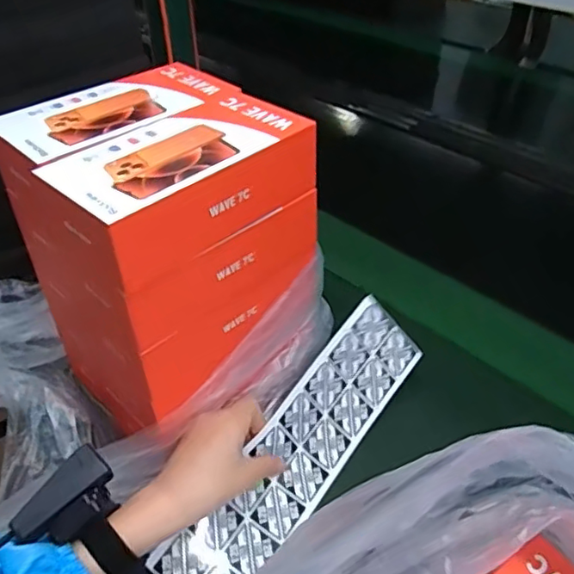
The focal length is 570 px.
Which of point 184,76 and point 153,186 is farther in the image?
point 184,76

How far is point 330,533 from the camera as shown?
38.0cm

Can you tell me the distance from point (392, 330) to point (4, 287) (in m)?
0.423

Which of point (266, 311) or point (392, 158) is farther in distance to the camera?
point (392, 158)

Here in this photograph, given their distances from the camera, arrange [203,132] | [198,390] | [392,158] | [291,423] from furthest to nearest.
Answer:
[392,158] → [291,423] → [198,390] → [203,132]

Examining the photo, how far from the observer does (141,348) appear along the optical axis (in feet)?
1.330

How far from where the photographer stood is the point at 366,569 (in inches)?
15.47

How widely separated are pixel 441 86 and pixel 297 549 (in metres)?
1.649

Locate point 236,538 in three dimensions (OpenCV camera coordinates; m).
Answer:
(-0.042, 0.207, 0.474)

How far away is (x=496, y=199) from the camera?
111.0cm

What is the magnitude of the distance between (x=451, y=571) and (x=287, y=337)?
0.784 ft

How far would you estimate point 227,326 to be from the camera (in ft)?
1.523

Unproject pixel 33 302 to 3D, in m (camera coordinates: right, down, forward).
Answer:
(-0.262, 0.016, 0.597)

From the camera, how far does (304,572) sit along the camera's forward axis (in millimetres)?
375

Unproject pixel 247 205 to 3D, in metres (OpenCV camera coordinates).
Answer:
(-0.029, -0.059, 0.411)

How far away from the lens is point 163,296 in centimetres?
39.7

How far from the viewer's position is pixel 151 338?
408mm

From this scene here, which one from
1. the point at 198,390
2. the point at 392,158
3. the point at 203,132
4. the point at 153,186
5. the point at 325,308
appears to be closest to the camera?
the point at 153,186

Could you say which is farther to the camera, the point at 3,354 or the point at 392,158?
the point at 392,158

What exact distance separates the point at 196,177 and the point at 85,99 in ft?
0.538

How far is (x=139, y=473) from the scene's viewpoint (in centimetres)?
48.9

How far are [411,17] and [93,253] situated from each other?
59.36 inches

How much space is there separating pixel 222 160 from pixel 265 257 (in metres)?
0.097
